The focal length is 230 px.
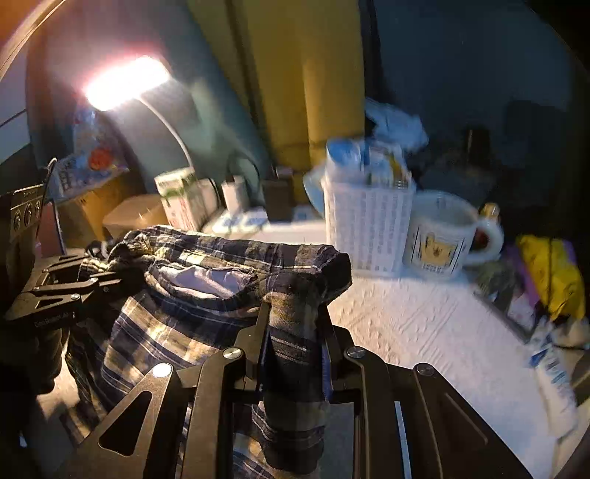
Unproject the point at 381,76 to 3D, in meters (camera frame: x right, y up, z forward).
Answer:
(0.126, 0.251, 0.235)

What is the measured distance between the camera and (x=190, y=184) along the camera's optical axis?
34.3cm

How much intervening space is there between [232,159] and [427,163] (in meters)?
0.291

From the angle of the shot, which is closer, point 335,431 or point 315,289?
point 315,289

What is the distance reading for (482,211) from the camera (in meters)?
0.212

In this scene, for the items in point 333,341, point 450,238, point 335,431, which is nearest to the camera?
point 333,341

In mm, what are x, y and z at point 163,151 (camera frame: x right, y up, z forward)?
(-249, 194, 354)

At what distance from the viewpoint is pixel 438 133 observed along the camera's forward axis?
25.9 centimetres

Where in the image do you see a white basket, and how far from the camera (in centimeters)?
[369,228], 23.4 centimeters

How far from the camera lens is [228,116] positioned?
0.848ft

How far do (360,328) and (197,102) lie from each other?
1.130 feet

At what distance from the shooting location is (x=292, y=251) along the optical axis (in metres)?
0.125

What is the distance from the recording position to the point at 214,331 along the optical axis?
4.69 inches

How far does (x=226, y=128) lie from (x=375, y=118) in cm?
20.5

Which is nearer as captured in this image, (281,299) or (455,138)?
(281,299)

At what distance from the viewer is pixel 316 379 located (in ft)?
0.254

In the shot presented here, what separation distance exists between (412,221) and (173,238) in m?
0.244

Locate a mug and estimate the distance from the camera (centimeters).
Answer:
(439,236), 21.3 centimeters

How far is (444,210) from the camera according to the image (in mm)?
260
